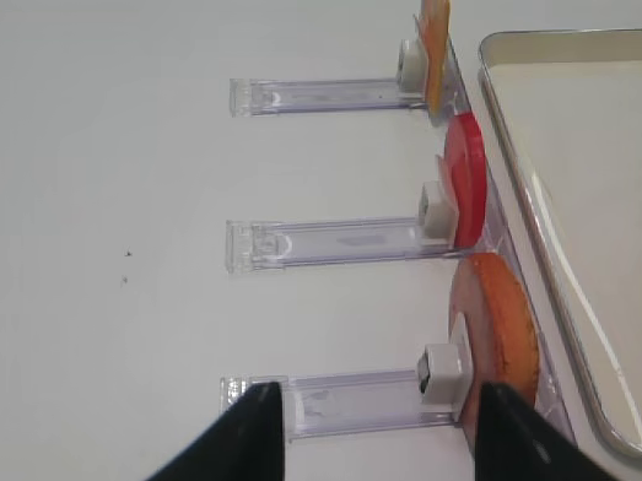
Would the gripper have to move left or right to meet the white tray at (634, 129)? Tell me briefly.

Should be right.

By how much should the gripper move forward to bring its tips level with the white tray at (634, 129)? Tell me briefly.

14.8 in from the fingertips.

